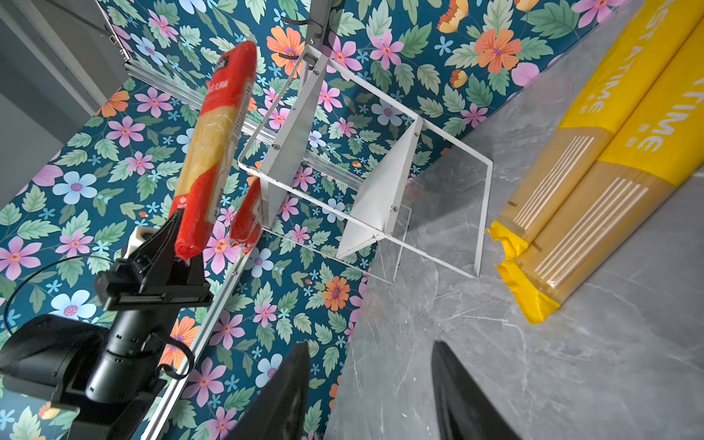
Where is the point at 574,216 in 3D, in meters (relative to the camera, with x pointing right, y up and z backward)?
(0.206, -0.004, -0.248)

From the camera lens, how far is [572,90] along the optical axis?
0.346 m

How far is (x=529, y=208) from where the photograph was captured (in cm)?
29.0

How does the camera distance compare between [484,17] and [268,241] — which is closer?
[484,17]

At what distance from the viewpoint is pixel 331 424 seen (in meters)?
0.628

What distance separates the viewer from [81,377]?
0.859 feet

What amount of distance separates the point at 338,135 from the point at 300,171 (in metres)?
0.226

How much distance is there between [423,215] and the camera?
62.2 cm

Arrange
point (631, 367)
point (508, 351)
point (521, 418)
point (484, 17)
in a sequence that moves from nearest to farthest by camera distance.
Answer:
1. point (631, 367)
2. point (521, 418)
3. point (508, 351)
4. point (484, 17)

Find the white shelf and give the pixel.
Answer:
(380, 191)

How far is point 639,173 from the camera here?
0.209m

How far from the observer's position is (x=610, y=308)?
0.213 meters

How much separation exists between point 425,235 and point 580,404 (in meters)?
0.382

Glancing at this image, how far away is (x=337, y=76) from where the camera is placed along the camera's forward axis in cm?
60.6

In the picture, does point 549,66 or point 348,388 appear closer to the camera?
point 549,66

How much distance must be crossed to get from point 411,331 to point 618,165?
37.9 centimetres

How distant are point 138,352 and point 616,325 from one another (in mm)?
474

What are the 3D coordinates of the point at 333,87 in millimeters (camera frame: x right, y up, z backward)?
(-91, 303, -634)
